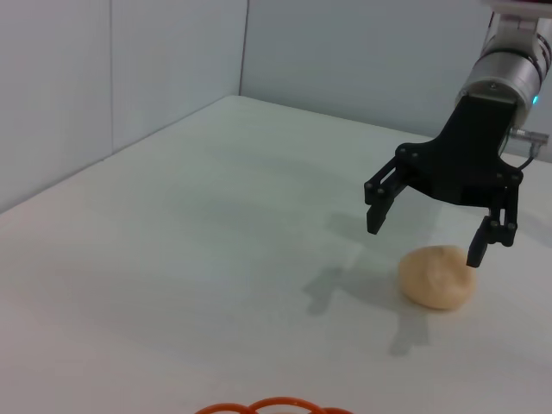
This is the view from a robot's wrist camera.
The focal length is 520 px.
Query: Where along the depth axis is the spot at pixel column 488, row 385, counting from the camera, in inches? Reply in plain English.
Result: In this image, the depth of the spot at pixel column 488, row 385 is roughly 15.6 in.
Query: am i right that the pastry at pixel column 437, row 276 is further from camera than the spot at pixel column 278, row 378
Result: Yep
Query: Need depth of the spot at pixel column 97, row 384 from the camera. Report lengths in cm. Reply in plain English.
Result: The spot at pixel column 97, row 384 has a depth from the camera of 34.6 cm.
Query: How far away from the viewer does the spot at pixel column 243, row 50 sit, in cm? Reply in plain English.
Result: Along the camera's viewing axis, the spot at pixel column 243, row 50 is 95.1 cm out.
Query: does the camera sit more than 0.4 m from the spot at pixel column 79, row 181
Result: Yep
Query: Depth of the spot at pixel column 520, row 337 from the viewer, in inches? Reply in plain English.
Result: Along the camera's viewing axis, the spot at pixel column 520, row 337 is 17.7 in out.
